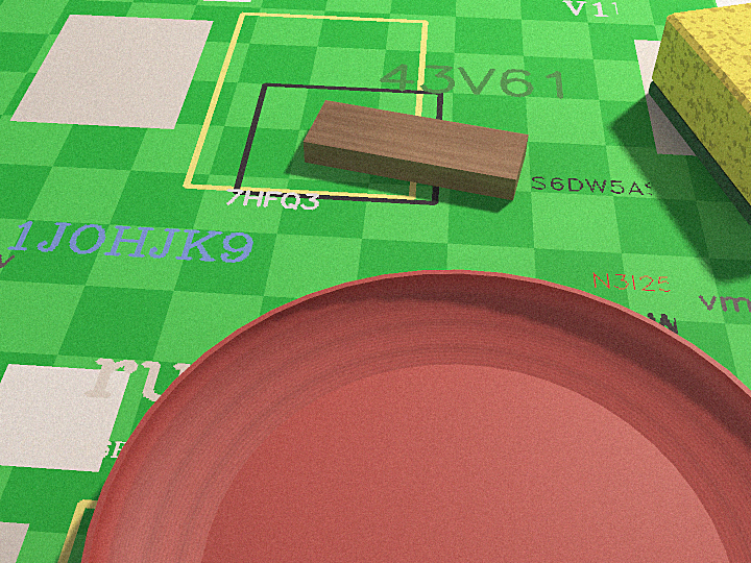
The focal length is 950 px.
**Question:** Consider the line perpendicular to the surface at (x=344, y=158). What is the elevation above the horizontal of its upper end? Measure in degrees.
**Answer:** 0 degrees

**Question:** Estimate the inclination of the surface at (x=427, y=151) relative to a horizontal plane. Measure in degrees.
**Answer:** 0 degrees

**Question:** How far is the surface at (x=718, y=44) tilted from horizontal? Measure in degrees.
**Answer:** 0 degrees

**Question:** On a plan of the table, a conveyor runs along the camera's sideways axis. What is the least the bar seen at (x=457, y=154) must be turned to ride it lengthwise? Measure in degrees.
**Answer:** 16 degrees

